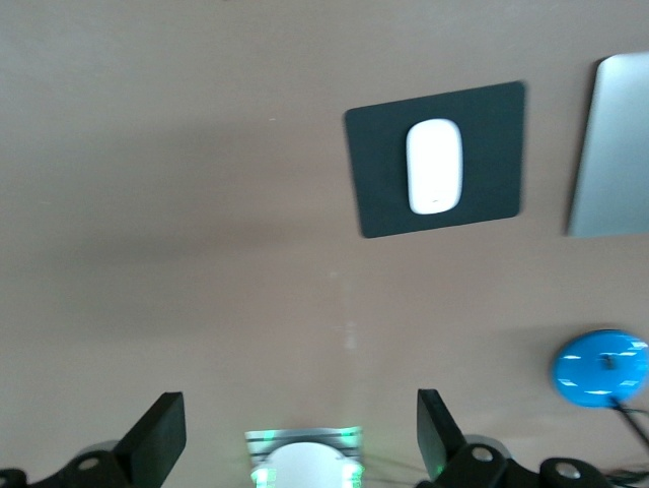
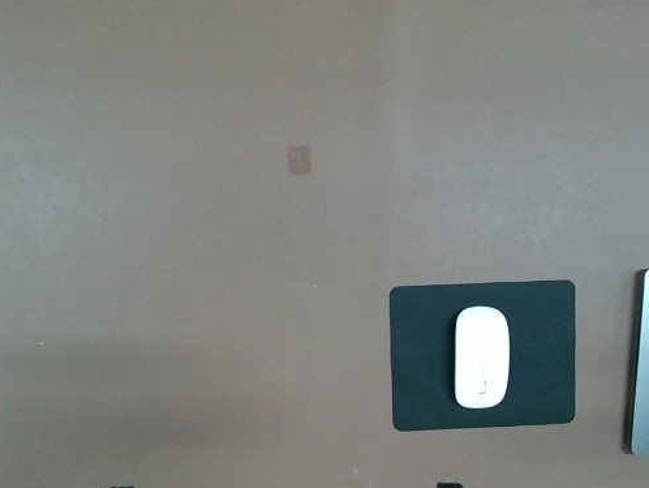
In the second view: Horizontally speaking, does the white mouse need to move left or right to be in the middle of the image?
left
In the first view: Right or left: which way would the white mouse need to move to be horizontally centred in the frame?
left
